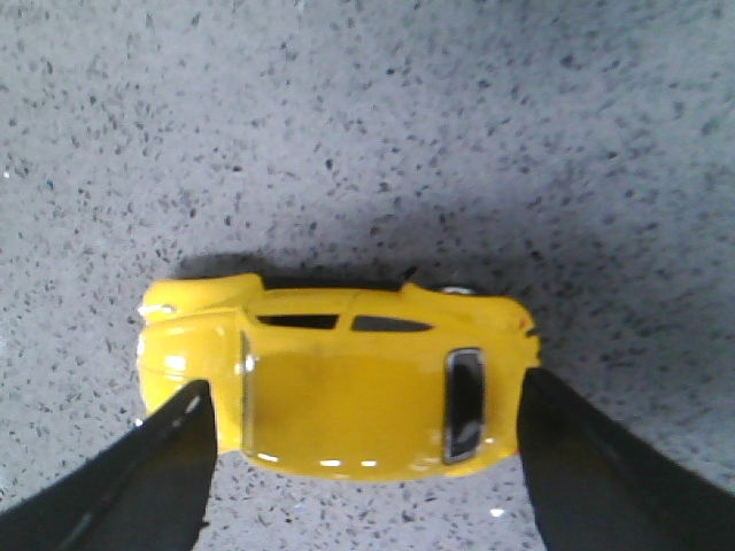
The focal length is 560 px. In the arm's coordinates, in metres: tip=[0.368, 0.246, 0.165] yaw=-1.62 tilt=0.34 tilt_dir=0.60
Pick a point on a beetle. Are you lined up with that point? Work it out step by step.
Beetle: at (346, 385)
Where the gripper would land: (384, 405)
Gap right in the picture ~ -0.009 m
Gap up in the picture ~ 0.005 m
Picture right, in the arm's axes = (cos(yaw), sin(yaw)) = (cos(-1.62), sin(-1.62)) = (-0.049, -0.999)
Picture up, in the arm's axes = (-sin(yaw), cos(yaw)) = (0.999, -0.049)
Move = gap right * picture right + gap up * picture up = -0.009 * (-0.049, -0.999) + 0.005 * (0.999, -0.049) = (0.005, 0.009) m
Goal = tip + move = (0.368, 0.246) + (0.005, 0.009) = (0.373, 0.255) m
Distance to move = sqrt(0.005**2 + 0.009**2) = 0.010 m
Lined up (within 0.02 m)? 0.010 < 0.02, so yes
